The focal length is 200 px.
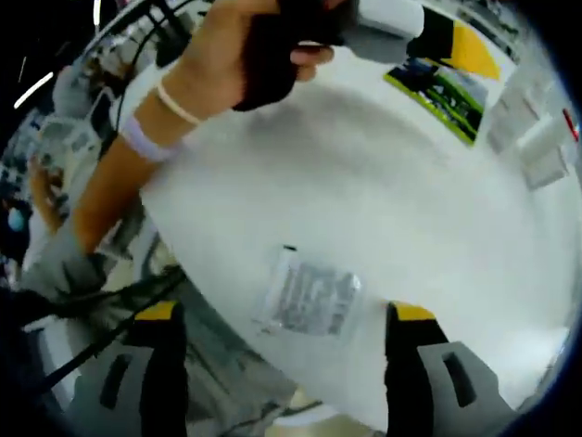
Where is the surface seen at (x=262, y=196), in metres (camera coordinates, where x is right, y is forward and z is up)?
(-0.019, 0.133, 0.015)

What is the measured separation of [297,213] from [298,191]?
15 mm

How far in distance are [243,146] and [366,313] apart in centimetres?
14.9

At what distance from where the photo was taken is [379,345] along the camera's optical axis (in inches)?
4.09

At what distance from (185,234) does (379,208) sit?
142mm

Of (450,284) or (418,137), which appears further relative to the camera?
(418,137)

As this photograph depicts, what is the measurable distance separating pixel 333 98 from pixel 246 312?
0.579 feet

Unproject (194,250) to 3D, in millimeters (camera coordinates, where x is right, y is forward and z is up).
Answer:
(-73, 134, -24)

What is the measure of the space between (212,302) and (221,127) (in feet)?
0.47

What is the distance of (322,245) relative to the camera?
0.12 metres

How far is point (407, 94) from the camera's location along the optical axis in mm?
132

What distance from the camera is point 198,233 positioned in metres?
0.14

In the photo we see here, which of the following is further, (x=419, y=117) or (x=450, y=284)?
(x=419, y=117)

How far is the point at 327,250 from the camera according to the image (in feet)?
0.40

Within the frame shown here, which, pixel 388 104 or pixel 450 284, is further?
pixel 388 104

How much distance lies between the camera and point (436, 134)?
0.12 m

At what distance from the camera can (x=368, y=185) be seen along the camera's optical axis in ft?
0.41

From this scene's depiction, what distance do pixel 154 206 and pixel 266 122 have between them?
12.4 centimetres

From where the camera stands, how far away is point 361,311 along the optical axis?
0.11 meters

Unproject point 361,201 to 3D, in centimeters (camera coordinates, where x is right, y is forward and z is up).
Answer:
(4.6, 12.3, 1.1)

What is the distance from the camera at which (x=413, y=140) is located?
0.12 m
